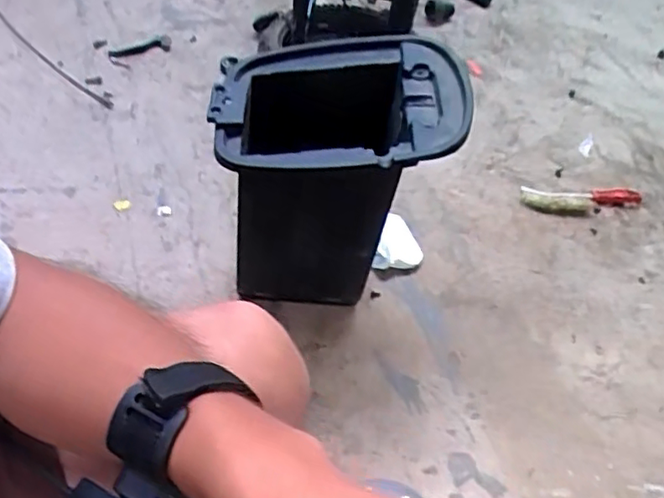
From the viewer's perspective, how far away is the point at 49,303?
330 millimetres

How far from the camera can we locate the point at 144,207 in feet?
3.27

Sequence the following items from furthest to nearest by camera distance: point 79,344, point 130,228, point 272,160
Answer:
point 130,228, point 272,160, point 79,344

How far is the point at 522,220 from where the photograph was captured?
1.05 meters

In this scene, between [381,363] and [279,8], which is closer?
[381,363]

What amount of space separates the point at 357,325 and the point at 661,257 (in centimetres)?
53.5

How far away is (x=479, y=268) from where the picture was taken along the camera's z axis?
99.8 centimetres

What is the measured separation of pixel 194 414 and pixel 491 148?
3.061ft

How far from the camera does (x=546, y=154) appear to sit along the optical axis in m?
1.12

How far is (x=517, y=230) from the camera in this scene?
1002 mm

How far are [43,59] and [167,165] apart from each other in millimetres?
372

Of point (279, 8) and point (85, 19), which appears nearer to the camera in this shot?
point (279, 8)

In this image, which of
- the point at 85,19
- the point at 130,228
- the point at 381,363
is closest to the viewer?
the point at 381,363

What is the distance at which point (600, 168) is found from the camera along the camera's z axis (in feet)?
3.70

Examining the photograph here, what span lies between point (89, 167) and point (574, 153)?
84.6cm

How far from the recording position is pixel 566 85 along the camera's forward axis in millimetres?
1253

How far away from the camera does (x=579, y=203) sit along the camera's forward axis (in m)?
1.08

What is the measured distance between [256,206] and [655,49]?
1.07 meters

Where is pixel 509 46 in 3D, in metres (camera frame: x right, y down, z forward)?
(0.350, -0.399, 1.253)

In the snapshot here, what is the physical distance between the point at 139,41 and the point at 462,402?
92.3cm

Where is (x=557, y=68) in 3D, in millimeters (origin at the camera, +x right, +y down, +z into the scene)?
(461, -368, 1295)

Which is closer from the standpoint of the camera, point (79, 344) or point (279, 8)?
point (79, 344)

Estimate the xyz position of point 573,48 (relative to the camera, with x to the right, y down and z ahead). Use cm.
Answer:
(48.4, -40.4, 127.7)
